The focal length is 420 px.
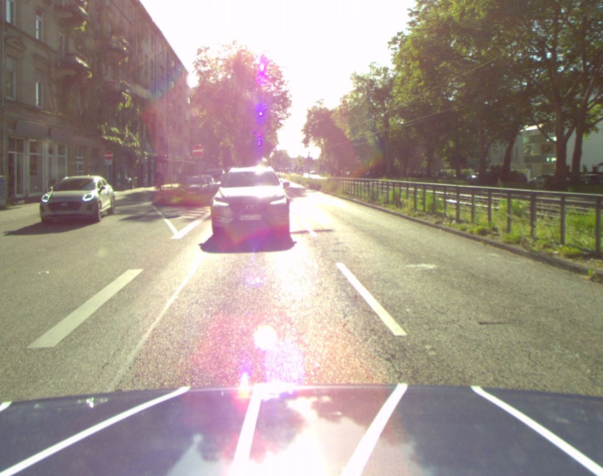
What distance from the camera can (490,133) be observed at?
41.5m

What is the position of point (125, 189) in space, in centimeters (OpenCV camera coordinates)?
(-1523, -412, 3465)

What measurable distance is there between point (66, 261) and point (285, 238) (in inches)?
193

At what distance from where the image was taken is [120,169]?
3701 centimetres

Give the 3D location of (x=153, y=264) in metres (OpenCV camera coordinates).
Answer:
(-2.75, 0.48, 7.67)

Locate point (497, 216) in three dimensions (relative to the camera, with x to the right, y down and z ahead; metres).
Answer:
(4.81, -0.61, 11.12)

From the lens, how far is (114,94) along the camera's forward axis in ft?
97.4

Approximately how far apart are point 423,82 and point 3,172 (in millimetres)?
29422

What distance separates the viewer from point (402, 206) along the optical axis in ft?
51.6

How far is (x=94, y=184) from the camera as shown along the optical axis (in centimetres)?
1448

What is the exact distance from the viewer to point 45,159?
21.5m

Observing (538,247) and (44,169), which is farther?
(44,169)

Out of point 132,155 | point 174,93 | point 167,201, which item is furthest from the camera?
point 174,93

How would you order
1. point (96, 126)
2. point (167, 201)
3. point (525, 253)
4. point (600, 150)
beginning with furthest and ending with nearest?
point (600, 150) > point (96, 126) > point (167, 201) > point (525, 253)

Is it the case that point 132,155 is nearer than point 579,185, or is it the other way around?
point 579,185

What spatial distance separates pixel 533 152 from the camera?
64929mm

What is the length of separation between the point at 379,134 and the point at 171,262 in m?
69.4

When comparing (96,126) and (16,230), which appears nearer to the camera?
(16,230)

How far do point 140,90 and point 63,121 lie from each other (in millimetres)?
17826

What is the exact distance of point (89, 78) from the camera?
76.9ft

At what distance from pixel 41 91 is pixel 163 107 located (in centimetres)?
2791

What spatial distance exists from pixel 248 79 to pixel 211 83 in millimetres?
5929

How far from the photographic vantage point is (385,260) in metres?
7.85
